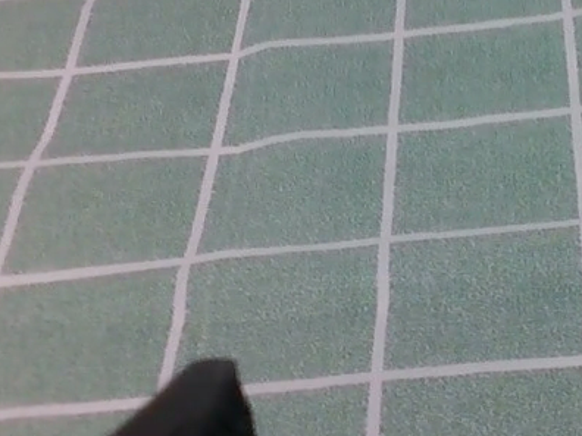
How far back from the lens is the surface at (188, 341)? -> Around 307 millimeters.
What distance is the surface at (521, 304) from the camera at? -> 292 millimeters, roughly.
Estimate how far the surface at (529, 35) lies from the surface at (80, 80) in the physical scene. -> Looks like 126 millimeters.
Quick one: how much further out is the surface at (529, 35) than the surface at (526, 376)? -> Roughly 75 millimeters farther from the camera.
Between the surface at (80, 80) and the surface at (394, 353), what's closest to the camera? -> The surface at (394, 353) is closer.
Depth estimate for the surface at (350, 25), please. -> 373 millimeters or so.
